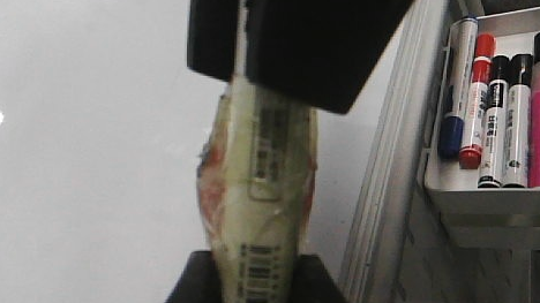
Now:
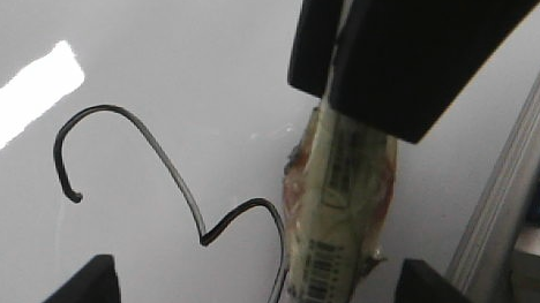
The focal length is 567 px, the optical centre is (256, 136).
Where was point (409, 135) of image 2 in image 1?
moved
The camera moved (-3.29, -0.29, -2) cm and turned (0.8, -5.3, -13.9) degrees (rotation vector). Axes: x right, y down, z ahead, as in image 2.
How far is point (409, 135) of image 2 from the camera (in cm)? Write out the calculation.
In image 1: it moved, so can't triangulate
Estimated depth ~ 11.2 cm
